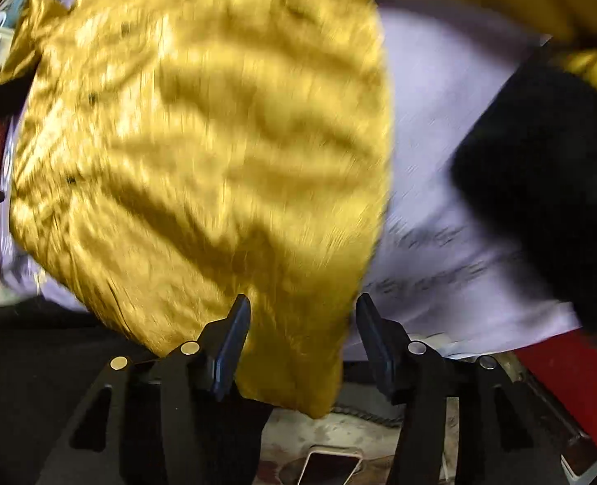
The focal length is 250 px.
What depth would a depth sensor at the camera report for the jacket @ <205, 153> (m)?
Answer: 0.141
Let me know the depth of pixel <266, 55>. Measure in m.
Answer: 0.120
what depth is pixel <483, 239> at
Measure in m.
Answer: 0.125
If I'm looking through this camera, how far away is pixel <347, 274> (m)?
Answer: 0.129
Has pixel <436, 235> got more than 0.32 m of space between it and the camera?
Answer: no
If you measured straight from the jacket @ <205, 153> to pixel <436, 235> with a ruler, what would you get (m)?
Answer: 0.148
